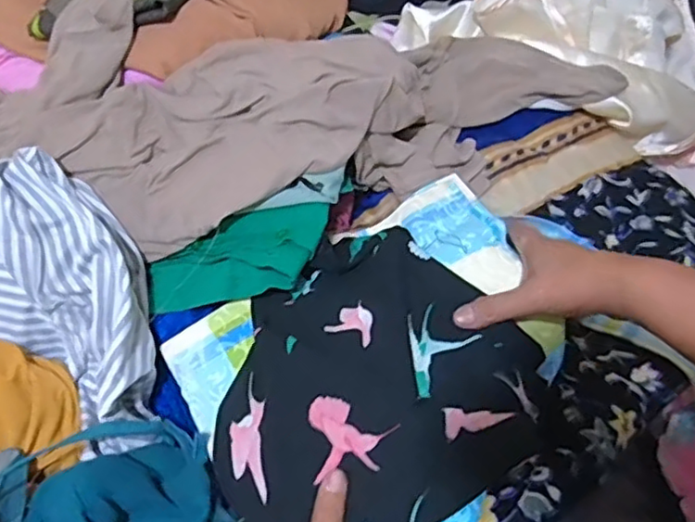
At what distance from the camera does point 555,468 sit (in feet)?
1.514

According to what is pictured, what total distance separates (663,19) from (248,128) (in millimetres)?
494

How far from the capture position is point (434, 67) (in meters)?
0.698

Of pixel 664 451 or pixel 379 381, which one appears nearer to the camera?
pixel 379 381

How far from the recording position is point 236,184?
54.4 cm

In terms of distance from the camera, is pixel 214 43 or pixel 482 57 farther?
pixel 482 57

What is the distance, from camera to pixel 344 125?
0.538 metres

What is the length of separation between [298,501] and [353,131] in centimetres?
29.9

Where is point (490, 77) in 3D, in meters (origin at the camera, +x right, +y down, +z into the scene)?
(0.149, -0.191, 0.670)

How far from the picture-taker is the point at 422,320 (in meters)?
0.484

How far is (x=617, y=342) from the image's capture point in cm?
55.5

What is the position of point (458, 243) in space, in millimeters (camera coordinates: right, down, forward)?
(92, -14, 530)

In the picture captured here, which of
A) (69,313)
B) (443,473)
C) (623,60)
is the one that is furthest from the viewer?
(623,60)

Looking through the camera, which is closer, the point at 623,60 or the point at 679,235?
the point at 679,235

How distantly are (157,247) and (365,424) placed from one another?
25.5 centimetres

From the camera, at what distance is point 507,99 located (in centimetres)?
67.5

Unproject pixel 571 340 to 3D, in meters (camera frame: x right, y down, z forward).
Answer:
(0.199, 0.071, 0.561)

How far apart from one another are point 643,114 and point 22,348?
2.087 feet

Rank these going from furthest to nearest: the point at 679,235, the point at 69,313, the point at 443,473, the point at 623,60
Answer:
the point at 623,60
the point at 679,235
the point at 69,313
the point at 443,473

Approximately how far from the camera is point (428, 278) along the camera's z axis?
501 mm

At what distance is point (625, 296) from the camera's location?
41.8 centimetres

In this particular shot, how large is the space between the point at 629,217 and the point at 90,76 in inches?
20.52

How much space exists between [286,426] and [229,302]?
14.7 centimetres
